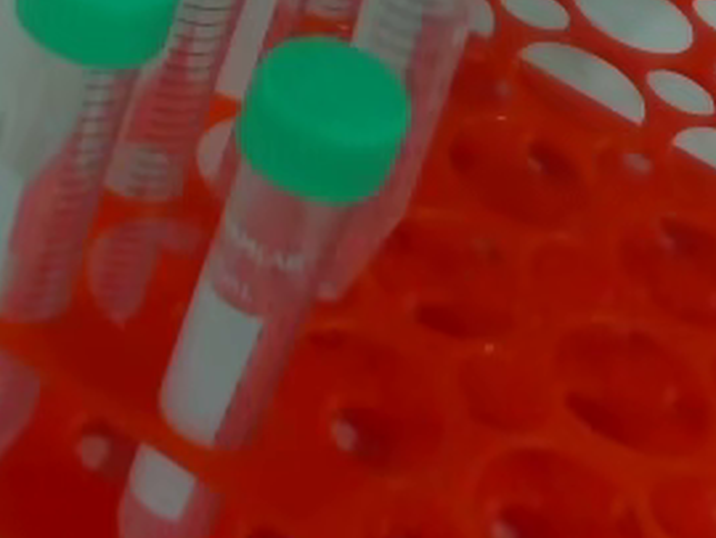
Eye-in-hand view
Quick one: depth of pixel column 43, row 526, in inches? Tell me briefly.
11 inches, roughly.
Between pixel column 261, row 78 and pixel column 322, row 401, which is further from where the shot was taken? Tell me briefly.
pixel column 322, row 401
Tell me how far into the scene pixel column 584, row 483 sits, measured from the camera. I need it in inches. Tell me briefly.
It's about 10 inches away.
